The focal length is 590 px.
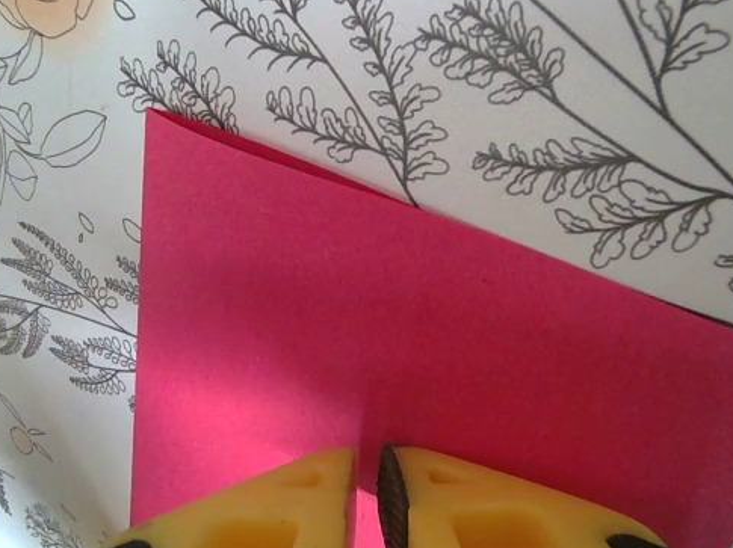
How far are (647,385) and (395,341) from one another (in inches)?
1.28

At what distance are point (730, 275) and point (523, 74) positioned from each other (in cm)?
3.1

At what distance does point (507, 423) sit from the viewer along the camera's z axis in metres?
0.08

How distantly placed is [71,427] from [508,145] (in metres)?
0.12

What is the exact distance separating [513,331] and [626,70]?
0.03 meters

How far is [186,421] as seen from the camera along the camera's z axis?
11.3 cm

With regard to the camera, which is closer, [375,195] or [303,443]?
[375,195]

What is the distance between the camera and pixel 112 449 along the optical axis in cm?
13.1

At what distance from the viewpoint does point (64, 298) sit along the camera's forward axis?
121 mm

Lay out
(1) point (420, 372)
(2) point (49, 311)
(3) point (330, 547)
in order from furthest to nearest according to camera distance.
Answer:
(2) point (49, 311) → (1) point (420, 372) → (3) point (330, 547)

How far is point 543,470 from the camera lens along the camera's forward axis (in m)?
0.08

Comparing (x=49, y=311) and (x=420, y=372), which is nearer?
(x=420, y=372)

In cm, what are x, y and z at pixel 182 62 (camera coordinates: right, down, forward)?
(-2.8, -3.2, 8.8)

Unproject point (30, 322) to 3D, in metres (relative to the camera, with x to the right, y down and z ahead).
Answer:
(-0.074, 0.011, 0.131)

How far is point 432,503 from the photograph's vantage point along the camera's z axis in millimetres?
71

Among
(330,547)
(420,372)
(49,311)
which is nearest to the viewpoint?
(330,547)

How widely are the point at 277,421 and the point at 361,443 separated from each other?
0.054 ft

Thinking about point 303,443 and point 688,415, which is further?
point 303,443

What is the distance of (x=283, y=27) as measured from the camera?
0.08m

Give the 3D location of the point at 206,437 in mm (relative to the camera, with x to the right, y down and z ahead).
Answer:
(-30, 30, 112)

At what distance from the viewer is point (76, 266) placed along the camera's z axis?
0.381 ft

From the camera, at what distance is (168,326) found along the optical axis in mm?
107

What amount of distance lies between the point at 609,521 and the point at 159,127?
0.08m
